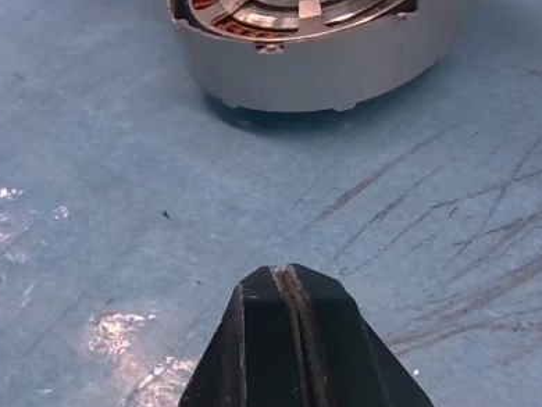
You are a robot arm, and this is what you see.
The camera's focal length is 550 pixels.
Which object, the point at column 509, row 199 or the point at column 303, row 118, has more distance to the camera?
Of the point at column 509, row 199 and the point at column 303, row 118, the camera is farther from the point at column 303, row 118.
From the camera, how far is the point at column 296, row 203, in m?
The point at column 296, row 203 lies at roughly 0.160m from the camera.
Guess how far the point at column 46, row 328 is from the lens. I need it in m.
Relative to the camera, the point at column 46, row 328 sits at a depth of 0.145m.
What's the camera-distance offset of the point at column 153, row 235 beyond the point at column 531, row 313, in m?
The difference in camera distance, the point at column 153, row 235 minus the point at column 531, row 313, is 0.030m.
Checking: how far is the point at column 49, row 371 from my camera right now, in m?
From where the picture was taken, the point at column 49, row 371 is about 0.137m away.
